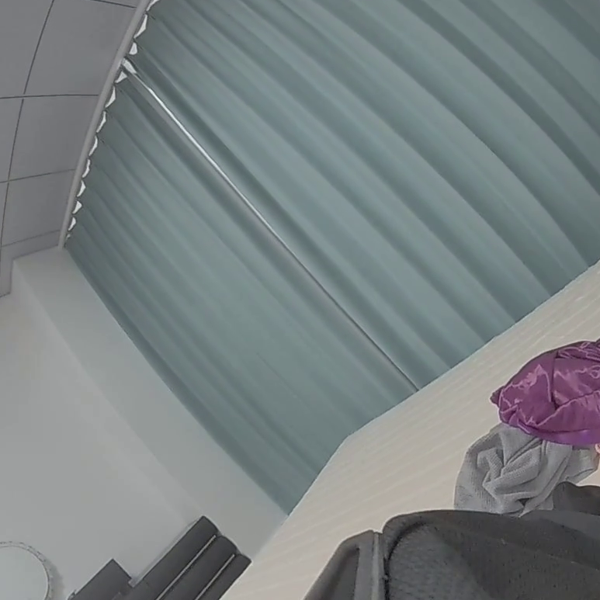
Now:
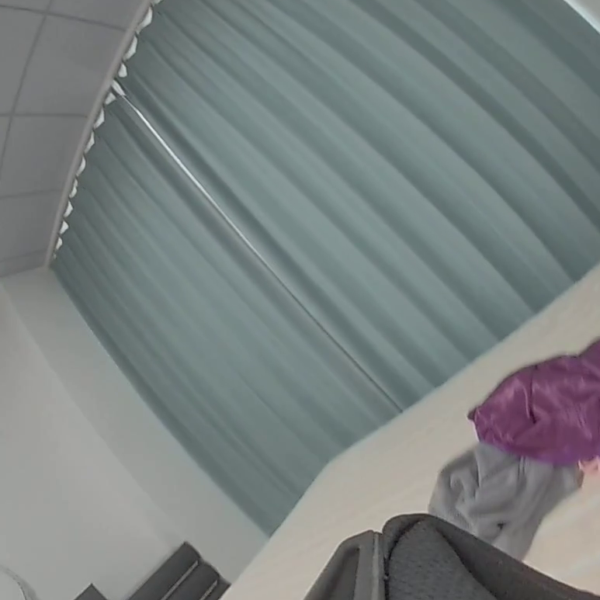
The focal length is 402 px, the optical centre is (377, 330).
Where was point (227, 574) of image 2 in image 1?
[246, 550]
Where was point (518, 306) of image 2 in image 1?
[535, 288]
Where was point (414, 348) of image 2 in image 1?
[430, 329]
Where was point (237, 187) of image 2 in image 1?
[252, 167]
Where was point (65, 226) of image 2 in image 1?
[79, 205]
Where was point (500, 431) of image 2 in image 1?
[523, 415]
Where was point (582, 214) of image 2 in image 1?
[599, 198]
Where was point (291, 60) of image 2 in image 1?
[306, 40]
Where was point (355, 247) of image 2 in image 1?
[371, 227]
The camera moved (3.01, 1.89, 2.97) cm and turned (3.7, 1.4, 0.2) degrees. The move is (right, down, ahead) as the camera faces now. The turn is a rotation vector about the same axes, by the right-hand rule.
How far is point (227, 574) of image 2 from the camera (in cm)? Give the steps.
In image 1: (246, 550)
Lens distortion: too large to triangulate
Depth ~ 236.6 cm
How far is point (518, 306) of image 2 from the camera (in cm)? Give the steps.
In image 1: (535, 288)
Lens distortion: too large to triangulate
Depth ~ 157.4 cm
